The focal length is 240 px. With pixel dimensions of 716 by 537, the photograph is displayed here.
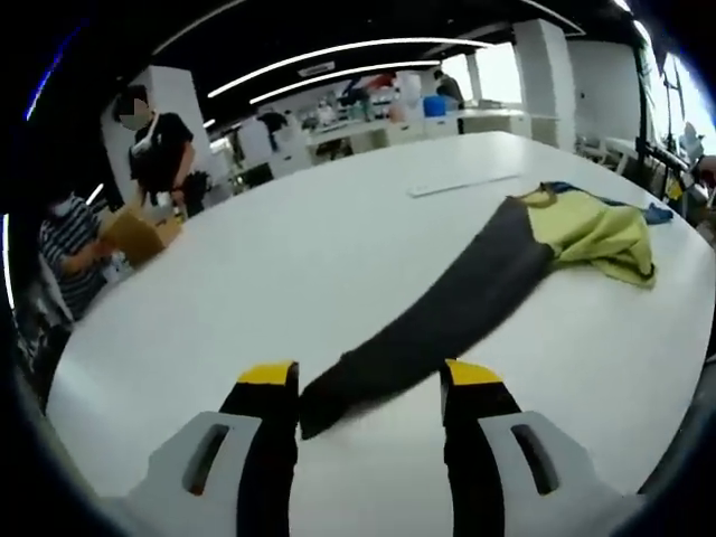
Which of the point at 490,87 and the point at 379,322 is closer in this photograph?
the point at 379,322

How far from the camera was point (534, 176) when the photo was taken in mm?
455

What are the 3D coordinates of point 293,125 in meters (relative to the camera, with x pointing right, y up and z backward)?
(-0.720, 1.338, -1.949)

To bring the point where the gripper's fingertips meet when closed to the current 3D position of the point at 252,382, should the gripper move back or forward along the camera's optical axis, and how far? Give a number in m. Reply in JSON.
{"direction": "back", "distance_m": 0.043}

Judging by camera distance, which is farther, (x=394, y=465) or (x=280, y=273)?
(x=280, y=273)

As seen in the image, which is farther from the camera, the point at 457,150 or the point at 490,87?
the point at 490,87

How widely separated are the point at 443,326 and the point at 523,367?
0.09 meters

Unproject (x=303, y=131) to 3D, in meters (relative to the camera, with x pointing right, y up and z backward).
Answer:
(-0.631, 1.302, -2.022)

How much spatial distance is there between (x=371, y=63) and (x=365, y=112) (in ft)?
5.86

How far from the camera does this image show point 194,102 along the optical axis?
74.11 inches

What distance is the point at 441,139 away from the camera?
941 millimetres

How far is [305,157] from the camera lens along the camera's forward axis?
208.0 centimetres

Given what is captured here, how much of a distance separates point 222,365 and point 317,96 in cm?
666.7

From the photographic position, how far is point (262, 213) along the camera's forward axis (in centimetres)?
61.9

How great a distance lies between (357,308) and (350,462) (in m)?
0.16

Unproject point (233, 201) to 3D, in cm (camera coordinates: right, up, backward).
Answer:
(-58.2, 26.7, -88.5)

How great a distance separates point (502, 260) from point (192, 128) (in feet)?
10.47

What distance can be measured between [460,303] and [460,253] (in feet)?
0.30

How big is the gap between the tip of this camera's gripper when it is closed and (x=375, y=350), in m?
0.07

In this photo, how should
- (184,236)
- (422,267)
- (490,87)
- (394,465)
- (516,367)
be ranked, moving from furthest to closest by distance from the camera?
(490,87) → (184,236) → (422,267) → (516,367) → (394,465)

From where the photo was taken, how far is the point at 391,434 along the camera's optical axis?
0.472 feet

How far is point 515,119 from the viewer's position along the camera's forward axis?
2.15m

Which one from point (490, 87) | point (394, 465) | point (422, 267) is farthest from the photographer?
point (490, 87)

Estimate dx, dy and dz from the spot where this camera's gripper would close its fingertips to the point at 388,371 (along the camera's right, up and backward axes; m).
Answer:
(0.019, -0.036, -0.052)

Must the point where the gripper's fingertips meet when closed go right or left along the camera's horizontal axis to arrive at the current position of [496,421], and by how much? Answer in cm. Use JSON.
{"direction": "right", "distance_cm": 4.6}

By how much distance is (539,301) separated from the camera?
20.0cm

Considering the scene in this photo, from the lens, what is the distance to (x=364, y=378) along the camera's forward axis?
0.553ft
